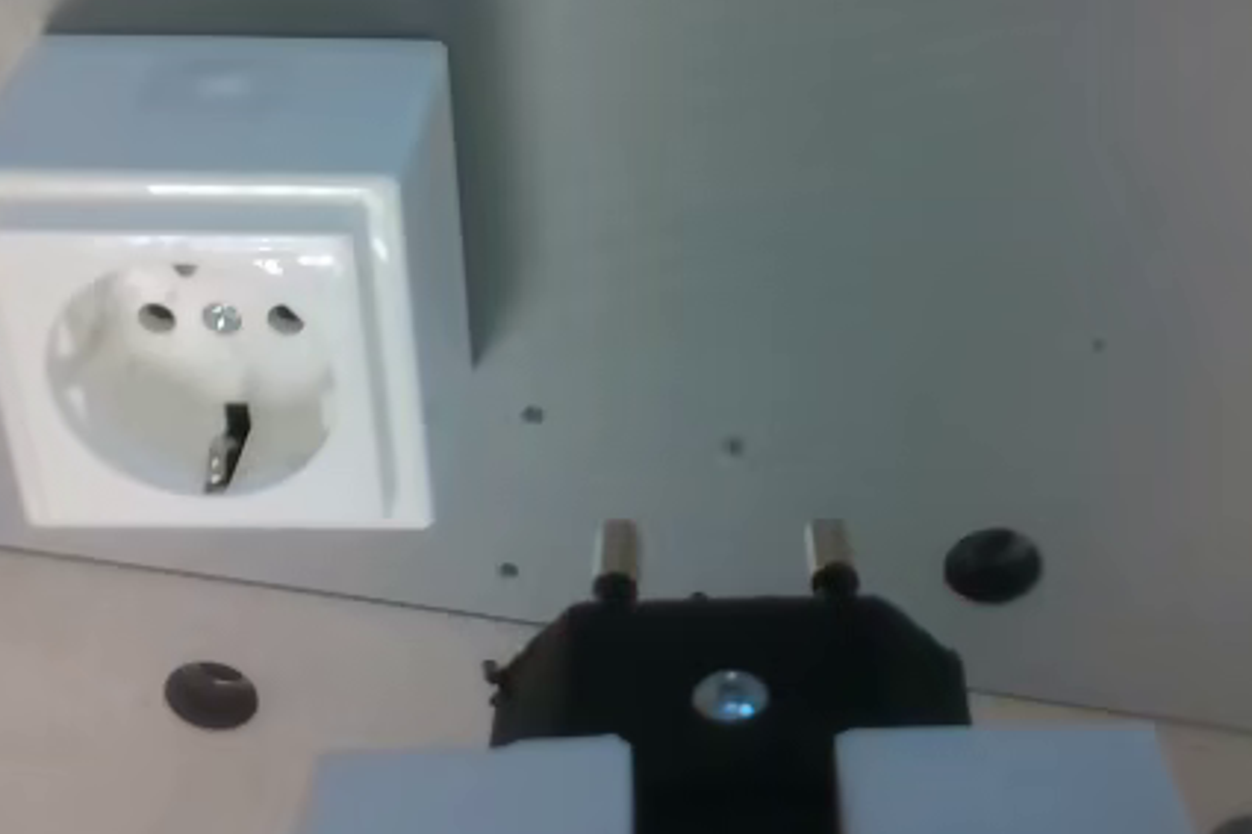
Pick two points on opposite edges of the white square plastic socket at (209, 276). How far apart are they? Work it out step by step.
Physical size ≈ 7.3 cm
Edges: (209, 39), (209, 526)
Apparent size = 526 - 39 = 487 px
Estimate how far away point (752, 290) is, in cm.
29.7
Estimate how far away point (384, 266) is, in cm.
24.3
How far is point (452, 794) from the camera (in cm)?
10.2
